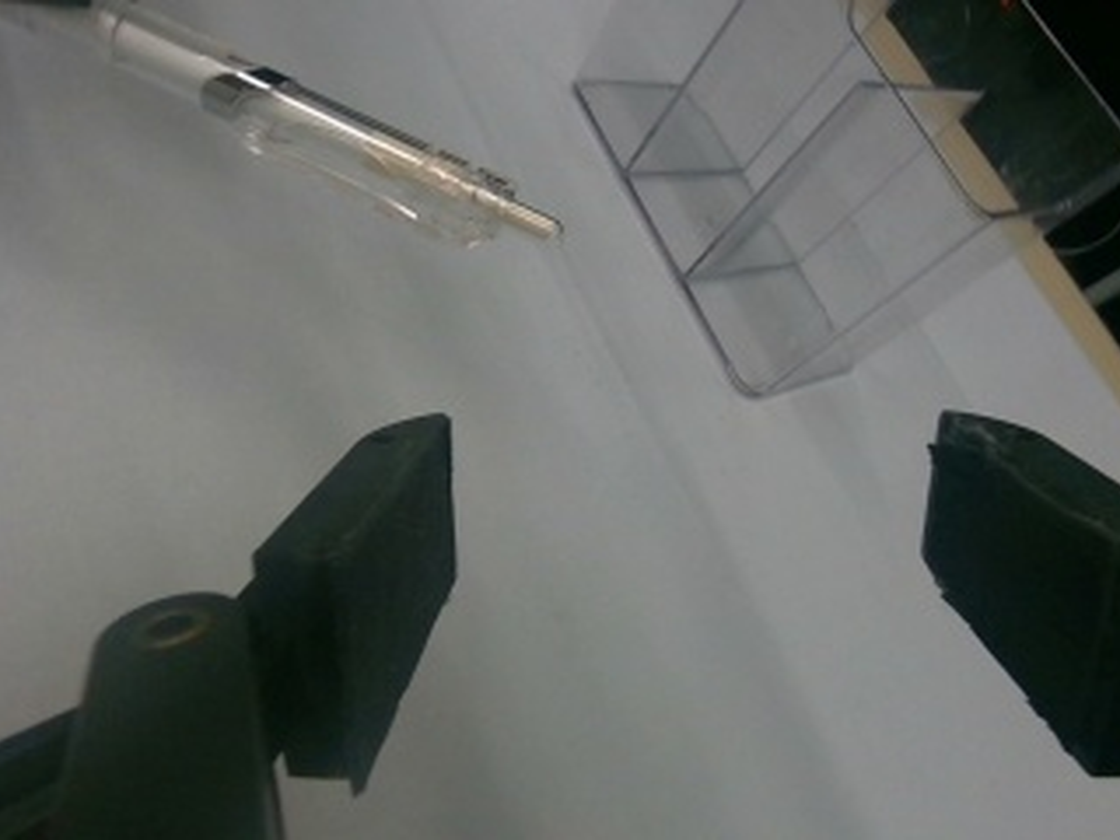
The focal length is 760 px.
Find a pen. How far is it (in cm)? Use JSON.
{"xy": [425, 183], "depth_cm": 13.3}
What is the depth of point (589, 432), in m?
0.194
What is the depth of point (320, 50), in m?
0.210
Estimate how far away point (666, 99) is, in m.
0.224
